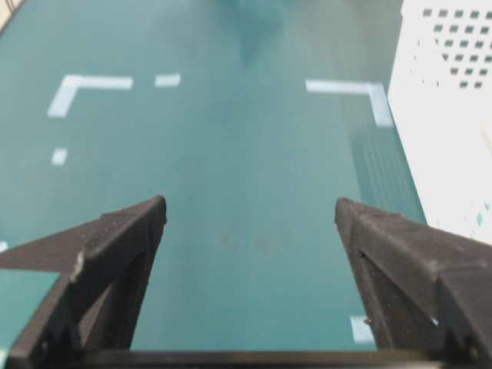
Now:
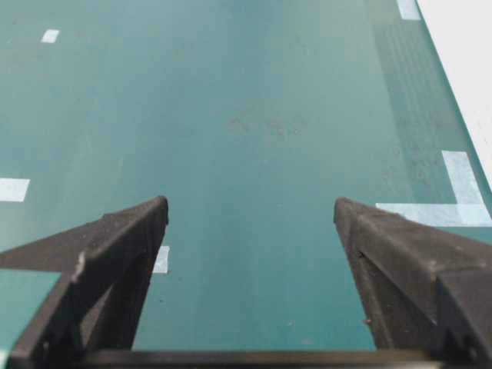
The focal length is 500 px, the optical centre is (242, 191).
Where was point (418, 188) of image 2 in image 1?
hidden
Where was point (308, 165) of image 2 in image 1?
[292, 284]
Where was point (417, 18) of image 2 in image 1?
[390, 125]
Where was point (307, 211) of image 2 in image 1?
[291, 332]
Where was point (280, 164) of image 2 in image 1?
[267, 284]
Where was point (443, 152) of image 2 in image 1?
hidden
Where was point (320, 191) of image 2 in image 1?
[303, 310]
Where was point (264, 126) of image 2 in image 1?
[253, 245]
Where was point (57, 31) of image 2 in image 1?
[65, 152]
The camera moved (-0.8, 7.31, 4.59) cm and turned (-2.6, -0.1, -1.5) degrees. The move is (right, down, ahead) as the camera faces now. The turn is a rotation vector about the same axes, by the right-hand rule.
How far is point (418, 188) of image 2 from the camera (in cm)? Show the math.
Same point in image 1: hidden, so can't triangulate
Depth ≈ 33.6 cm
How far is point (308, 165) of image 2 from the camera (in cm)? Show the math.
Same point in image 1: (292, 284)
Lens distortion: small
Without the rotation = (292, 284) rotated by (2.6, 0.1, 1.5) degrees = (290, 262)
Shift in y = 262 - 165 = 97 px
Pixels from centre = 262 - 191 = 71 px
Depth = (focal length × move down - pixels from centre × move ahead) / shift = (500 × 7.31 - 71 × 4.59) / 97 = (3655 - 325.89) / 97 = 3329.11 / 97 = 34.3 cm
